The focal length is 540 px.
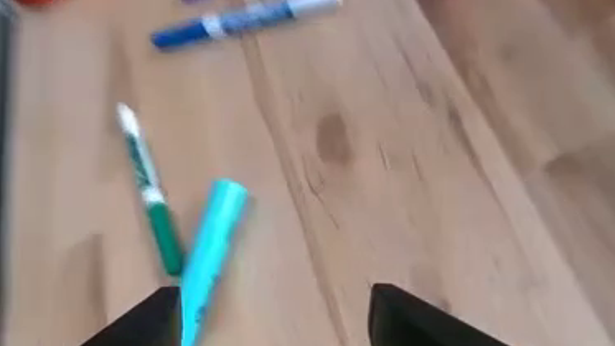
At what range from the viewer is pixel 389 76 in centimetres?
27.9

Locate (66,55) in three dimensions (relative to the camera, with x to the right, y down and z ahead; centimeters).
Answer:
(-20.0, -9.9, 42.7)

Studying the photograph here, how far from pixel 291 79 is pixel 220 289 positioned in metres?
0.123

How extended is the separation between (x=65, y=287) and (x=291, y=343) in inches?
6.42

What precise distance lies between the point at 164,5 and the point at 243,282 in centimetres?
23.3

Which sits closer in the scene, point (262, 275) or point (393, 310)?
point (393, 310)

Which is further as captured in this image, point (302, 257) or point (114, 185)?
point (114, 185)

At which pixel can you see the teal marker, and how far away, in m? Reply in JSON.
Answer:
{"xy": [208, 254], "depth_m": 0.263}

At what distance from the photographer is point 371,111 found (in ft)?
0.900

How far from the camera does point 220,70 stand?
1.103ft

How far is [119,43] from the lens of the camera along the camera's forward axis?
399 millimetres

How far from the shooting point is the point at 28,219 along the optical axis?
0.358m

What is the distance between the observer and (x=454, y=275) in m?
0.222

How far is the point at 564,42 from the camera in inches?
9.75

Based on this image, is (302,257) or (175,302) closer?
(175,302)

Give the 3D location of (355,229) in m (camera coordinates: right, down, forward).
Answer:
(0.021, 0.026, 0.250)

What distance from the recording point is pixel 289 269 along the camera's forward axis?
25.4 centimetres

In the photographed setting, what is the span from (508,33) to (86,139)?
272 millimetres
